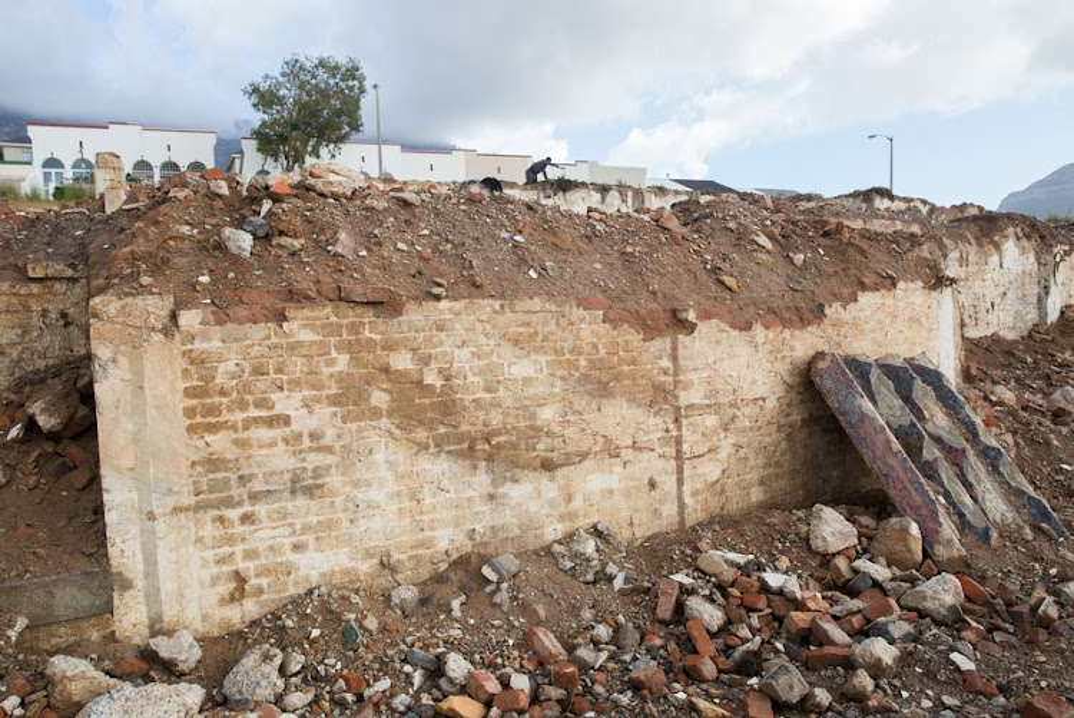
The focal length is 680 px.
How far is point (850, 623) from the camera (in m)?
5.230
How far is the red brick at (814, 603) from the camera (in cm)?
547.7
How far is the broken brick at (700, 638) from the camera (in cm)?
512.9
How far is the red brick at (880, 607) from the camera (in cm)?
535.2
